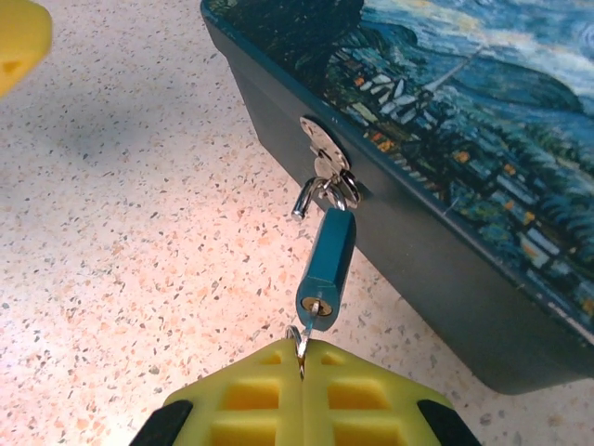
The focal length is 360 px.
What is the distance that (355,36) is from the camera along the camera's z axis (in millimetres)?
110

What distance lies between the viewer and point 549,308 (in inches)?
2.57

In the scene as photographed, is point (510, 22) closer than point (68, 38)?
Yes

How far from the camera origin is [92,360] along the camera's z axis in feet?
0.505

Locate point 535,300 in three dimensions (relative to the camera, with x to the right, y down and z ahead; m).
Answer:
(0.044, 0.014, 0.067)

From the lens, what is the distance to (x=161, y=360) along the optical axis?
148 millimetres

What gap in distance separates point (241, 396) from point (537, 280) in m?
0.061

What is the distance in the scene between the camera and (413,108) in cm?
9.3

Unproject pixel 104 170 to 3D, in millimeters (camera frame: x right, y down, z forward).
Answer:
(-112, -33, 209)

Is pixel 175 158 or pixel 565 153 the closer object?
pixel 565 153

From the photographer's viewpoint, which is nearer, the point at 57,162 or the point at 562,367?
the point at 562,367

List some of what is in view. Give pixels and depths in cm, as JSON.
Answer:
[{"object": "key", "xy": [311, 321], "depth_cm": 8.8}, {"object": "hasp", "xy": [325, 153], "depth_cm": 11.2}, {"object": "painted tin", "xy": [521, 167], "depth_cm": 7.7}, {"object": "padlock", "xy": [329, 253], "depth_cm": 9.1}]

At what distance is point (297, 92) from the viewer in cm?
10.4

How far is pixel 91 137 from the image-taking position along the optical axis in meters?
0.226

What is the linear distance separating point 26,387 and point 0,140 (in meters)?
0.176

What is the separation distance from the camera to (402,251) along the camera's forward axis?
111mm

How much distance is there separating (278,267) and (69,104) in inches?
7.92

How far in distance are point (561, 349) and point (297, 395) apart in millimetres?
52
